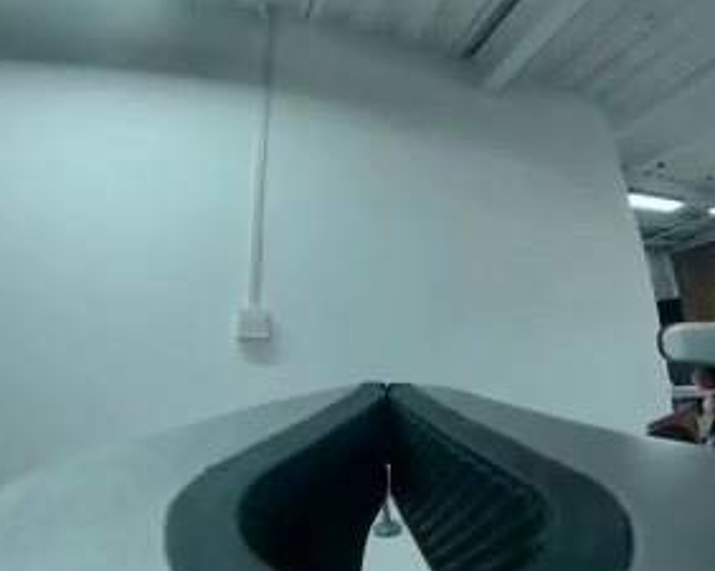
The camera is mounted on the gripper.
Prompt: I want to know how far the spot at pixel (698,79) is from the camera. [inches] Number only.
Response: 68.1

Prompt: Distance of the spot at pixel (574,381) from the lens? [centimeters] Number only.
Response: 153.4

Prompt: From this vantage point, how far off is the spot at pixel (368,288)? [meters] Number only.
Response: 1.328

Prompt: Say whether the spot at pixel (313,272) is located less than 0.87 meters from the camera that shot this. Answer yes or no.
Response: No.

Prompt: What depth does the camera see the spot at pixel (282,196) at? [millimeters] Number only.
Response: 1291

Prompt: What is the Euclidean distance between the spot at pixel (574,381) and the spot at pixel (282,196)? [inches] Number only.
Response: 55.9

